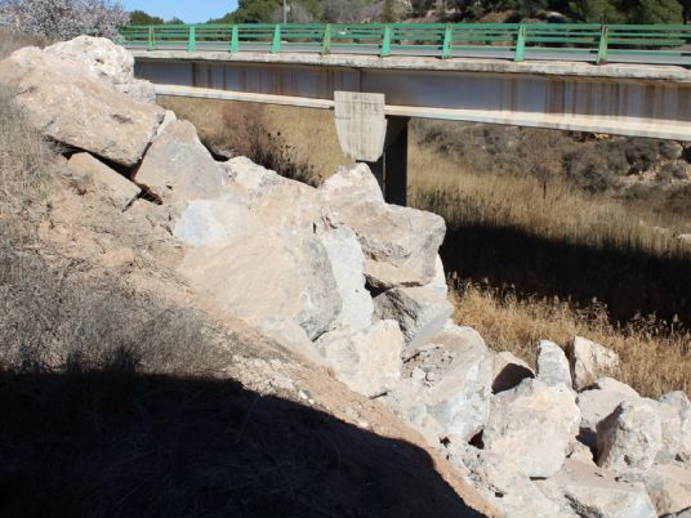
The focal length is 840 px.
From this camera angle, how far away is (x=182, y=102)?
30.2 metres

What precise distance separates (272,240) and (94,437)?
11.1 ft

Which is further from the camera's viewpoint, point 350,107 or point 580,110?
point 350,107

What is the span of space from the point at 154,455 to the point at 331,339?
329cm

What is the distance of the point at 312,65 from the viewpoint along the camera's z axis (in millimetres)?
17836

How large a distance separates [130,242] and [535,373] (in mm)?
4773

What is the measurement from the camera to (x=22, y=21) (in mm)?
23375

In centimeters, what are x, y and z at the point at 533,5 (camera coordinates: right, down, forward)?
(1014, -1370, 4498)

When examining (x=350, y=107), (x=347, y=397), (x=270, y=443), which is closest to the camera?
(x=270, y=443)

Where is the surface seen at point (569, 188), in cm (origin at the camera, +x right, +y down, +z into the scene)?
(677, -213, 2517)

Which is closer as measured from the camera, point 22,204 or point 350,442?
point 350,442

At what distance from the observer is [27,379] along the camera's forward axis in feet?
15.1

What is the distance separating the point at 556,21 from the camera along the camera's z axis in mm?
42808

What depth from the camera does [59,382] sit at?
15.3 feet

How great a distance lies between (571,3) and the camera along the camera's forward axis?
39.1 metres

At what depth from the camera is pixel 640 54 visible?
42.9 feet

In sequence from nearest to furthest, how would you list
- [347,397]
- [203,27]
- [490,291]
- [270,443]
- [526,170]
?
[270,443] < [347,397] < [490,291] < [203,27] < [526,170]

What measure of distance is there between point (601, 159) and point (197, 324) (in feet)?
78.6

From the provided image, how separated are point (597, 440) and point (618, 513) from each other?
5.14ft

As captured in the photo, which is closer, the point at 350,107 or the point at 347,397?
the point at 347,397

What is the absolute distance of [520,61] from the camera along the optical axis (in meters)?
14.3

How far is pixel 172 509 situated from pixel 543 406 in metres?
4.34

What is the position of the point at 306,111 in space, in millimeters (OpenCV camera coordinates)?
(-1431, -5383, 30608)
